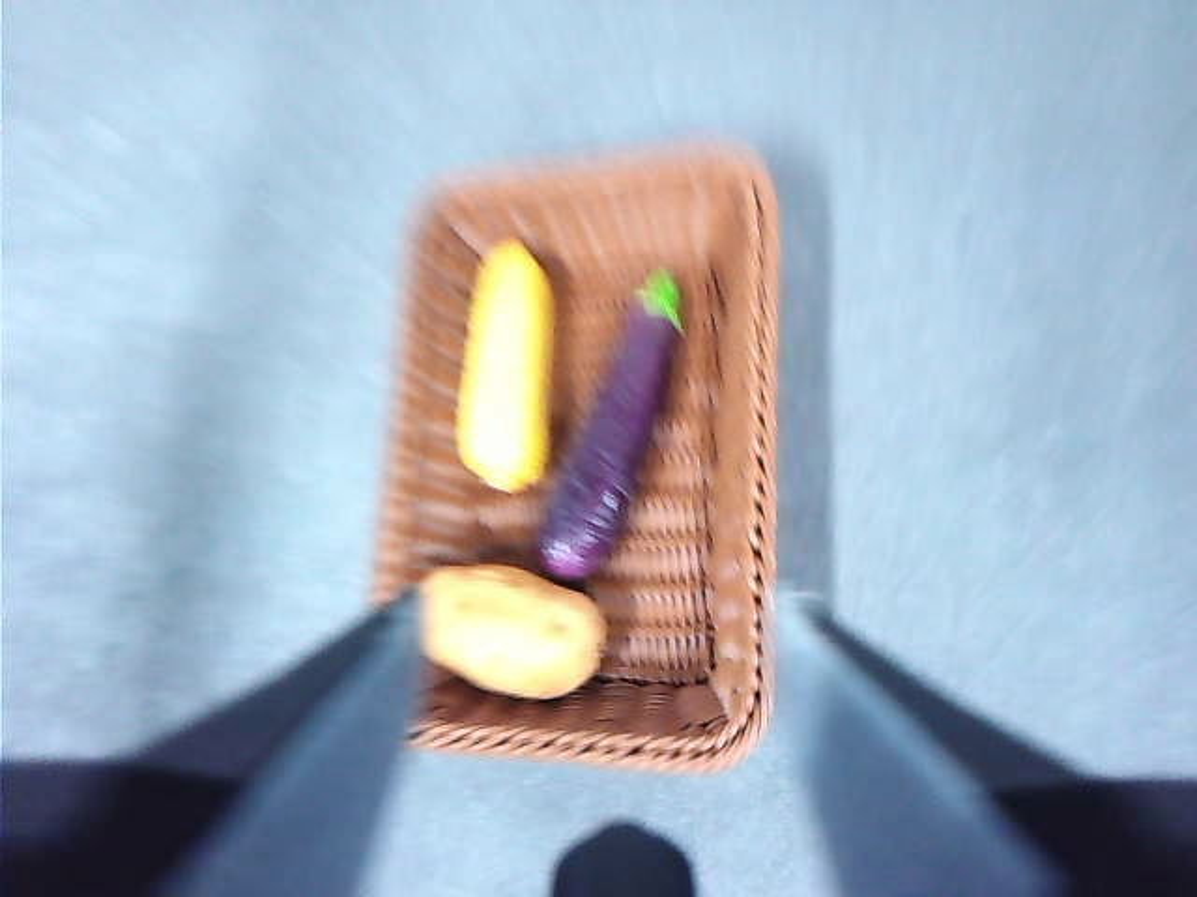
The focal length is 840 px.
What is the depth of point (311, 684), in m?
0.08
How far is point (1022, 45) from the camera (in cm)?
46.5
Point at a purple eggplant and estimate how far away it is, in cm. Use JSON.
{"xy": [595, 484], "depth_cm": 40.8}
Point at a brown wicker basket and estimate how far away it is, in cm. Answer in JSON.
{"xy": [679, 699], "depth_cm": 9.3}
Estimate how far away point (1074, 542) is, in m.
0.40
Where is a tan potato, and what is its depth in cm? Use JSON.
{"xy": [483, 612], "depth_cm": 38.6}
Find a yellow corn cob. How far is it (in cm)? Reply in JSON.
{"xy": [509, 344], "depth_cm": 43.5}
